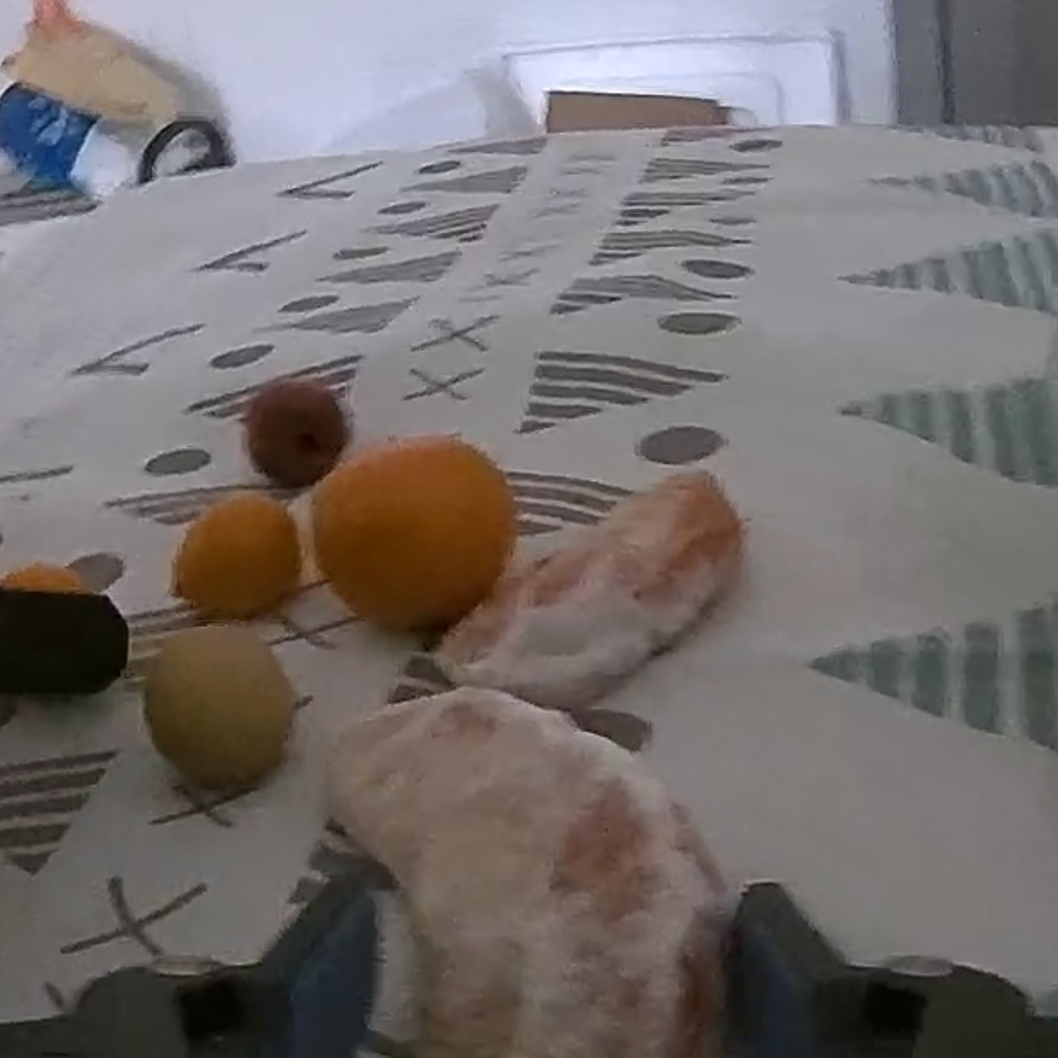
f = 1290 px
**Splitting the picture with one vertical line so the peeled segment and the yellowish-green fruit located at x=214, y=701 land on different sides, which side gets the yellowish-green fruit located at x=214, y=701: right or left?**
left

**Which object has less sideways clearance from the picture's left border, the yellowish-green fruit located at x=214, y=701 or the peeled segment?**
the yellowish-green fruit

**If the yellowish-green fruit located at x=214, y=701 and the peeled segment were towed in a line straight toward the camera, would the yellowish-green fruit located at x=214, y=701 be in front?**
no

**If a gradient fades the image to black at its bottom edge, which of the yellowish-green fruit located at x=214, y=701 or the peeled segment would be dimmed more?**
the peeled segment

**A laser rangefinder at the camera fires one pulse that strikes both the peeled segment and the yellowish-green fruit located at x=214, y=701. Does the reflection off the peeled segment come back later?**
no

